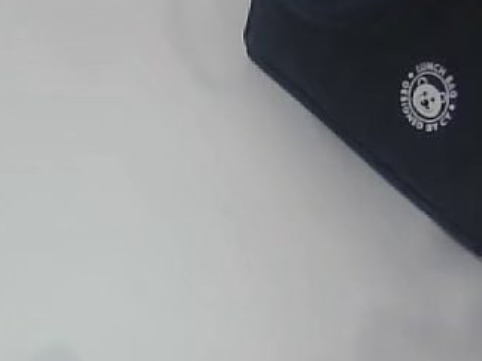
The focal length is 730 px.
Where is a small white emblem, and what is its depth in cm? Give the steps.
Pixel: (430, 91)
Edge pixels: (407, 76), (451, 120)
Size in pixels = √((451 - 407)² + (120 - 76)²) = 62 px
Physical size ≈ 2.9 cm
Distance = focal length · physical size / size in pixels = 730 · 2.9 / 62 = 34.1 cm
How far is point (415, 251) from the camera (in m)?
0.374
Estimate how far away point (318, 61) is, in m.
0.387
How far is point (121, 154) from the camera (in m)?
0.403
